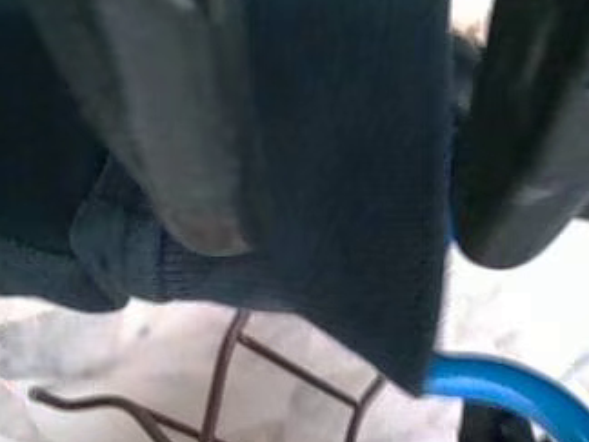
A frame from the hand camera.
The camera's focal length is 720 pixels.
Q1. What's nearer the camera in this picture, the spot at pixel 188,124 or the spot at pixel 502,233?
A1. The spot at pixel 188,124

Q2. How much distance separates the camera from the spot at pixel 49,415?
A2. About 1.301 m

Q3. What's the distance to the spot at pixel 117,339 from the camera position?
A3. About 1.209 m

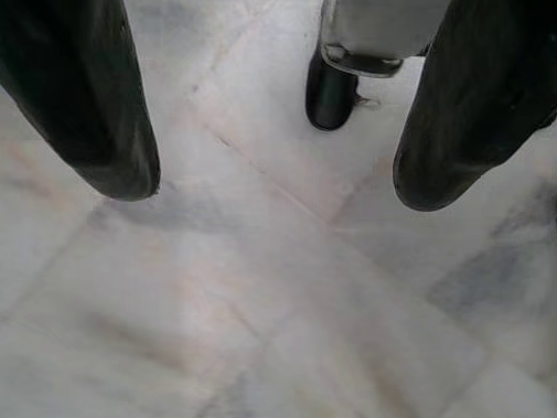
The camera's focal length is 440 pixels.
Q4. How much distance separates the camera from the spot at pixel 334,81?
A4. About 0.585 m

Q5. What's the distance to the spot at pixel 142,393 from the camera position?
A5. About 0.651 m

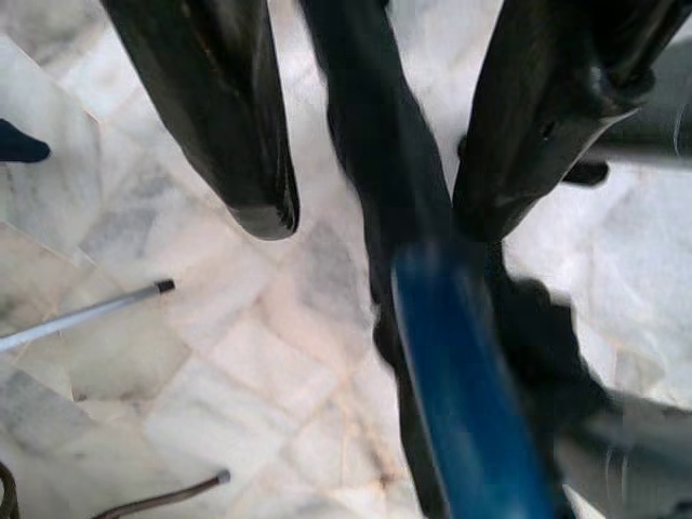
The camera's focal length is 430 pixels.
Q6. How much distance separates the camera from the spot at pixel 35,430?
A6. About 0.983 m

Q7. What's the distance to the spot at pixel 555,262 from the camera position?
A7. About 0.773 m

